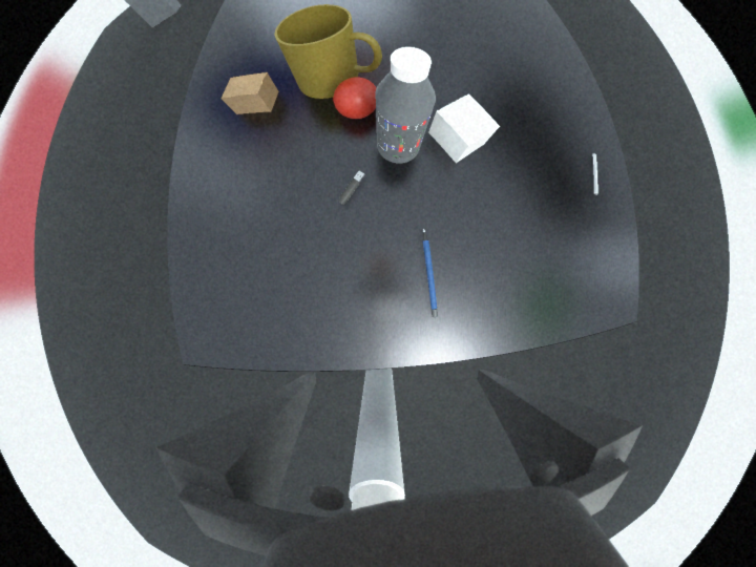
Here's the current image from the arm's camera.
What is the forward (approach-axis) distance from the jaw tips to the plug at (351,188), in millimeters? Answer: 190 mm
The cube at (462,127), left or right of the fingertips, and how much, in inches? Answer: 3.3 in to the right
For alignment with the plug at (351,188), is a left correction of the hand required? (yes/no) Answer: Yes
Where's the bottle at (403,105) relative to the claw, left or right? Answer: Right
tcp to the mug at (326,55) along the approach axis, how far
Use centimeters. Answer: 11.9 cm
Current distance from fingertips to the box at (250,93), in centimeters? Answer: 36.2 cm
